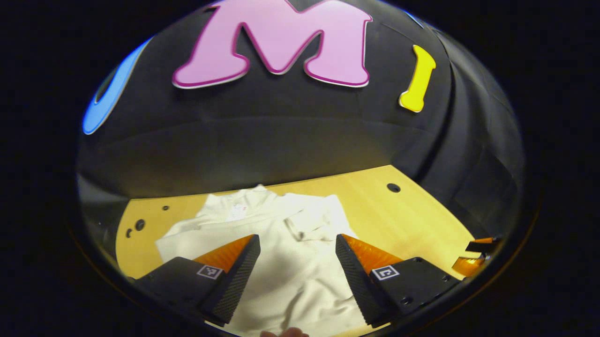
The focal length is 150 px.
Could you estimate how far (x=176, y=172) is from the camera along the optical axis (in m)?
0.263

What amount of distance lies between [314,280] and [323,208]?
200 mm

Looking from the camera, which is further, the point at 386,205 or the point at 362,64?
the point at 386,205

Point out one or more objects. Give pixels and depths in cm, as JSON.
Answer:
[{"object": "white garment", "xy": [290, 252], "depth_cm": 25.4}, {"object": "wooden table", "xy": [412, 220], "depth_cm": 31.1}]

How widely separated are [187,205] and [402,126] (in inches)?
28.01

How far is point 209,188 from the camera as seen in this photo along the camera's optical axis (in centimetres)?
35.5

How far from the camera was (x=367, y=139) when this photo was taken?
1.231ft

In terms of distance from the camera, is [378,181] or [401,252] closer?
[401,252]

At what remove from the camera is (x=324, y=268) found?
21.8 cm

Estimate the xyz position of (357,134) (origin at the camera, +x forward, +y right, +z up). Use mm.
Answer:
(348, 147, 109)

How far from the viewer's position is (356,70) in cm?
21.0

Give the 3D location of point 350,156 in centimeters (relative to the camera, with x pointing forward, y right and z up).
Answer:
(41.6, 15.1, 5.3)

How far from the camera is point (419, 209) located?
0.343 meters

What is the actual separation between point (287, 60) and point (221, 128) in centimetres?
17.5

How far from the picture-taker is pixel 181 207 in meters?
0.323

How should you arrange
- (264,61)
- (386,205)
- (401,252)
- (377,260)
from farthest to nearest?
(386,205) > (401,252) > (264,61) > (377,260)

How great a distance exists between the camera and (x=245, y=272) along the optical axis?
0.083 m

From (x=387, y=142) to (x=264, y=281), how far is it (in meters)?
0.528
